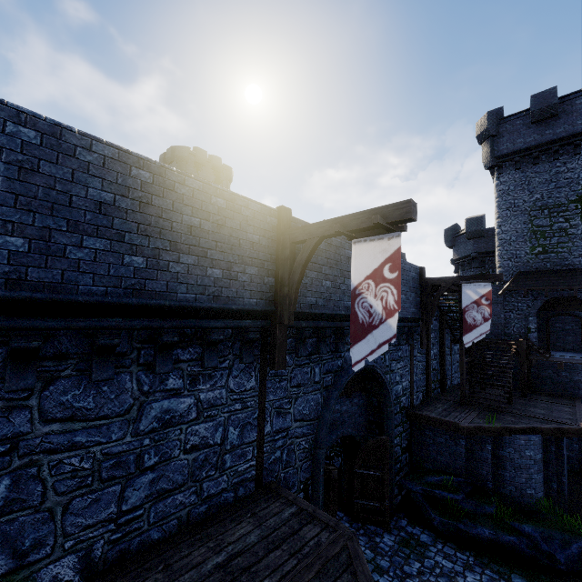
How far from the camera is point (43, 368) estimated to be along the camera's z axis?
434cm

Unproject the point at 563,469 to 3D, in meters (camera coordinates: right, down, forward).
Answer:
(11.98, 7.86, 12.80)

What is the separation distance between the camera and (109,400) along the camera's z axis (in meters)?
4.96

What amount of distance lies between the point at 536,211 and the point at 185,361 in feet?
79.2

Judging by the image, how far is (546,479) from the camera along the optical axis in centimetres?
1245

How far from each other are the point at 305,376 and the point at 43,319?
21.0 feet

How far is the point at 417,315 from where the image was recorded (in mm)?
14125

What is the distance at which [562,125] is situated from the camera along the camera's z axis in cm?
1878

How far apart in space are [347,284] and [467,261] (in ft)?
73.8

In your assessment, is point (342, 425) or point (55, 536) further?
point (342, 425)

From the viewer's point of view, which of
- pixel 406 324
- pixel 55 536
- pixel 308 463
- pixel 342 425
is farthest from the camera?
pixel 406 324

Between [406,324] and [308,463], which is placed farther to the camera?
[406,324]

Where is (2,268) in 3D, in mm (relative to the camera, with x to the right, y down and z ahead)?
(-3680, -284, 3709)

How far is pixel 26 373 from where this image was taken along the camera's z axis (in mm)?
4102

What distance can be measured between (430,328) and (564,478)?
26.9ft

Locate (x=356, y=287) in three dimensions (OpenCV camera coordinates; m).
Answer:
(1.40, -0.07, 6.17)

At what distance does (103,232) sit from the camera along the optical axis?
4.54 meters

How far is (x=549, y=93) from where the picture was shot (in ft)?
62.2

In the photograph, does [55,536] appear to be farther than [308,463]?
No

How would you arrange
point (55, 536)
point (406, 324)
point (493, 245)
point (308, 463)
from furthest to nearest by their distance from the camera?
point (493, 245) → point (406, 324) → point (308, 463) → point (55, 536)

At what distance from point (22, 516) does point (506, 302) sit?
2499 cm

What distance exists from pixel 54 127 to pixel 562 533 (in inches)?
687

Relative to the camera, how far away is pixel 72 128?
4.29 m
